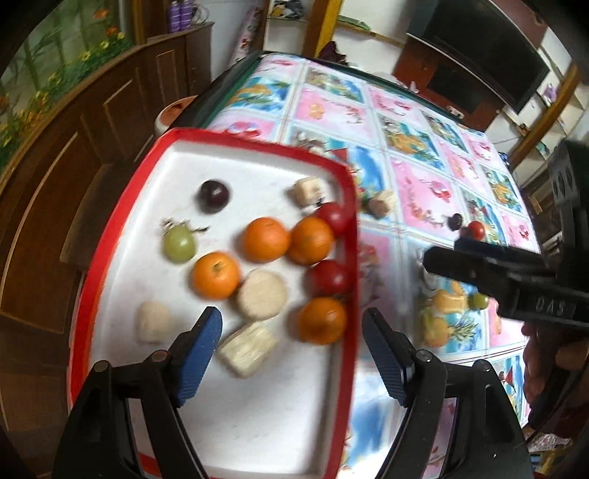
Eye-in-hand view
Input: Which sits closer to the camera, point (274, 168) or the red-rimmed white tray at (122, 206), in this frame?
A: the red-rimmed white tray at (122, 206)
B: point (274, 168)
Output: A
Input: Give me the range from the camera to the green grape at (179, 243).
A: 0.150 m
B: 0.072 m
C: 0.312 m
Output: A
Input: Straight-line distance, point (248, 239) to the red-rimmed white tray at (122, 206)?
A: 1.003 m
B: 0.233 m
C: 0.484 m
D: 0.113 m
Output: D
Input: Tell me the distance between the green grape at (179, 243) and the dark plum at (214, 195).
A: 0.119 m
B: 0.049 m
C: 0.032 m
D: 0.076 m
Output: B
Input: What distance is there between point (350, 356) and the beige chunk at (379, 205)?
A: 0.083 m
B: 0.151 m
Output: B
